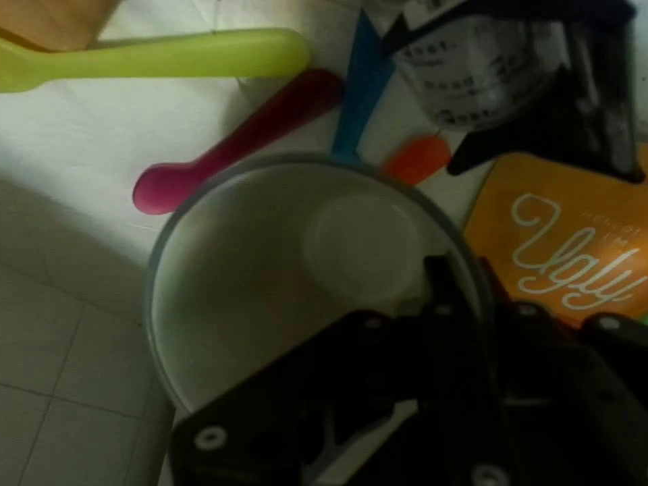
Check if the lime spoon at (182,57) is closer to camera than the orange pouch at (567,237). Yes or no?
yes
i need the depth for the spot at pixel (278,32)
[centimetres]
roughly 19.3 cm
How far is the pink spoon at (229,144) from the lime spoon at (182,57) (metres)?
roughly 0.053 m
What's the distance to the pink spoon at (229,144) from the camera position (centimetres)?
roughly 24.4 cm
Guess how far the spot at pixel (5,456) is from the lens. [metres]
roughly 0.403 m
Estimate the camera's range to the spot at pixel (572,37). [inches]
roughly 4.2 in
